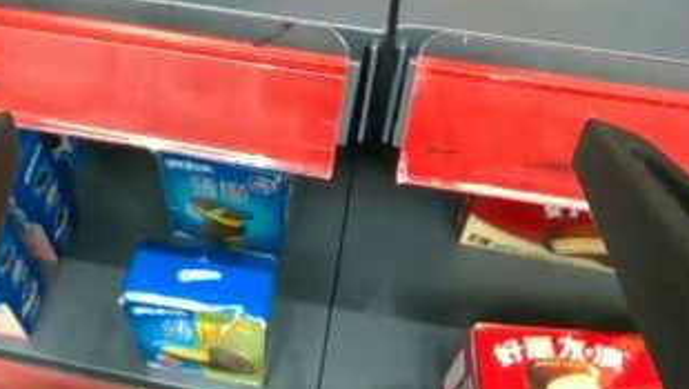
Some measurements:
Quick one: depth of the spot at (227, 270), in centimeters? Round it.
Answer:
about 49 centimeters
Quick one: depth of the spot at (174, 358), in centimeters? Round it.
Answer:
about 54 centimeters
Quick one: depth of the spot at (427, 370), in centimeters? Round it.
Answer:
about 59 centimeters
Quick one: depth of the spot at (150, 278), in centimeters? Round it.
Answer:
about 47 centimeters
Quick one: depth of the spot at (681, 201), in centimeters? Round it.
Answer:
about 11 centimeters
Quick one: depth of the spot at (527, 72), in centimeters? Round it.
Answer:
about 22 centimeters
